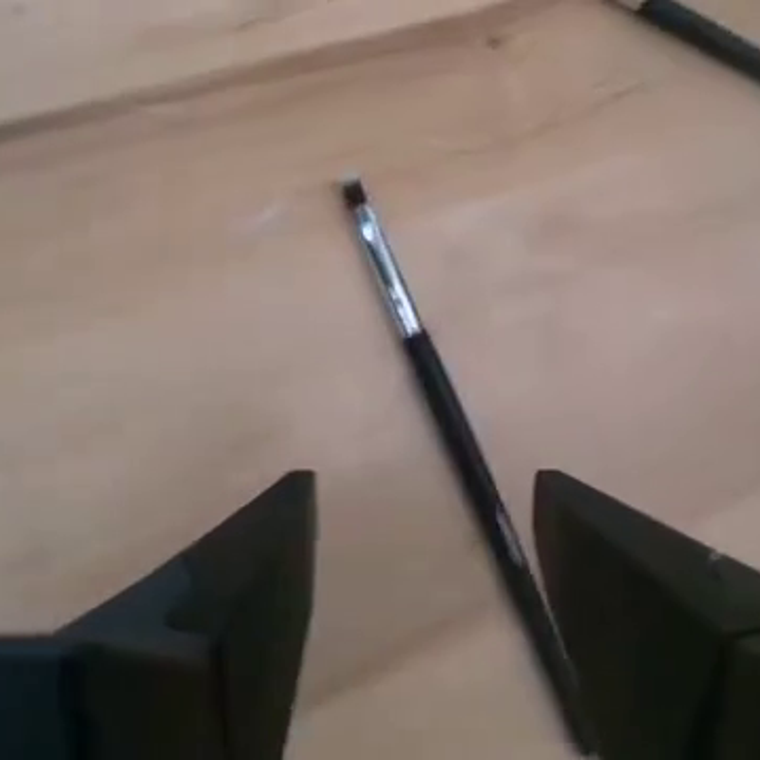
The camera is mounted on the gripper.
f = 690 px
Input: Follow the gripper's pointing line: does it get within 2 inches of the silver ferrule at pixel (391, 283)?
Output: Yes.
Input: What forward distance along the tool axis separates the fingertips from the silver ferrule at pixel (391, 283)?
Output: Roughly 2.4 inches.
